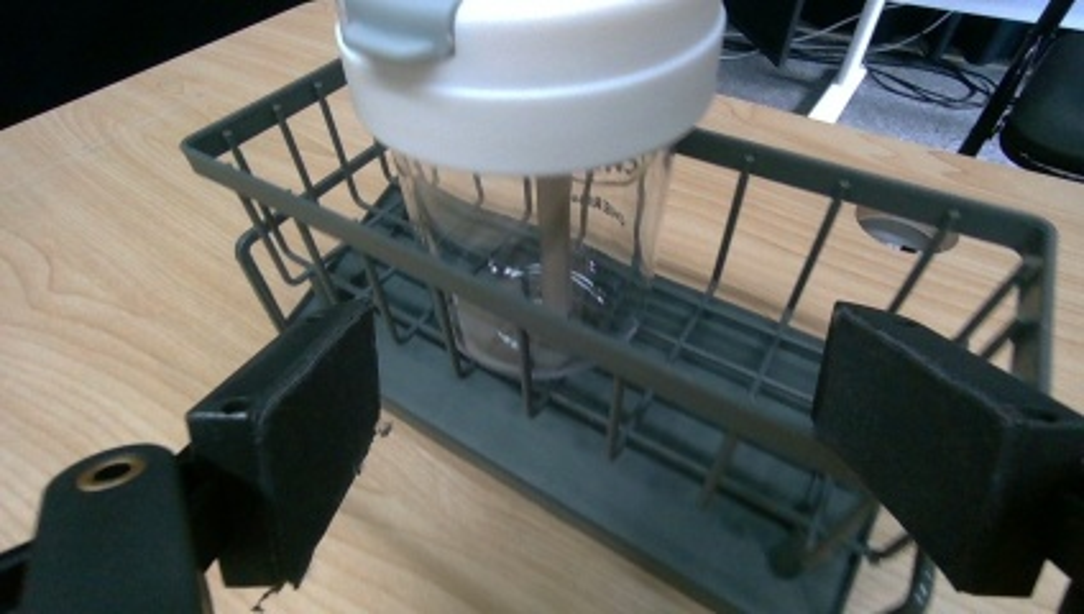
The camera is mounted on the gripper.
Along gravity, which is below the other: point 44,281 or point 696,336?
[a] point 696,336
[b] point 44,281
b
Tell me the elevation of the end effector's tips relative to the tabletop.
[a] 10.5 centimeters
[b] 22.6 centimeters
a
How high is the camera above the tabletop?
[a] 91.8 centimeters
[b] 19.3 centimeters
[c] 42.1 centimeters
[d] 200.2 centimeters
b
